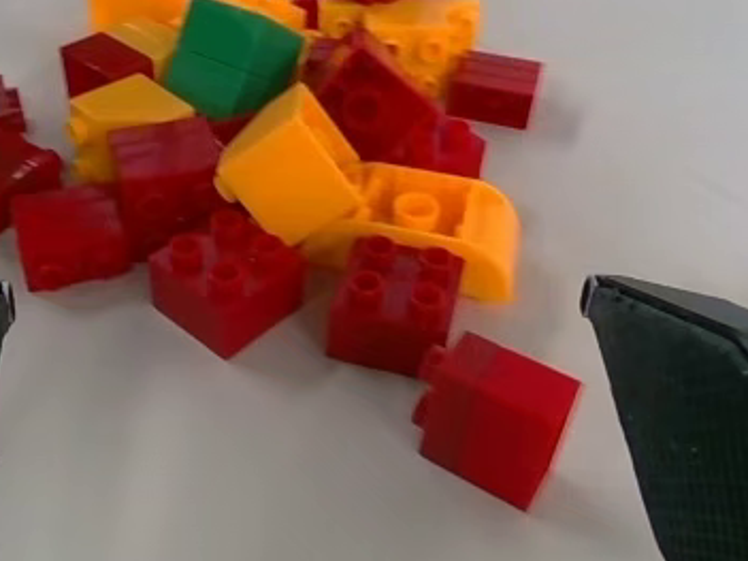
Looking at this photo, what's the depth of the green block at x=224, y=33?
[A] 3 inches
[B] 21 inches
[C] 6 inches
[D] 11 inches
Answer: [D] 11 inches
Could you tell me whether the green block at x=224, y=33 would fit into a gap 0.3 inches wide?
[A] Yes
[B] No
Answer: [B] No
